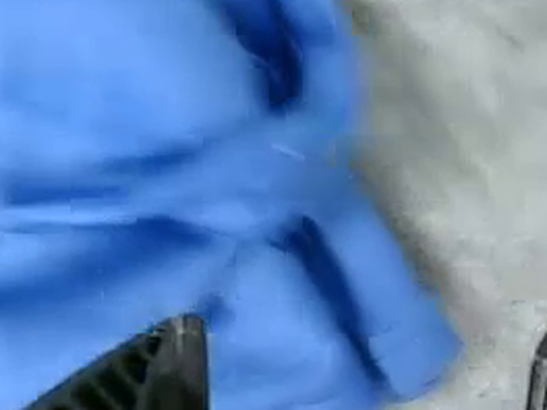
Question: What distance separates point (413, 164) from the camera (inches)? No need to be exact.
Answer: approximately 10 inches

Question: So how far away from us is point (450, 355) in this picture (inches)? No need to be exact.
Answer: approximately 10 inches

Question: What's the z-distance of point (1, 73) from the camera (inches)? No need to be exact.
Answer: approximately 8 inches

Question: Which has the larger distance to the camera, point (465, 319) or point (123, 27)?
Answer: point (465, 319)

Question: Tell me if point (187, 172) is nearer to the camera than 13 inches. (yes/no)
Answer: yes

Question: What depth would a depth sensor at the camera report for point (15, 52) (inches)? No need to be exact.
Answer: approximately 8 inches

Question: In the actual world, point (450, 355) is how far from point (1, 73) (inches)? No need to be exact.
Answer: approximately 5 inches

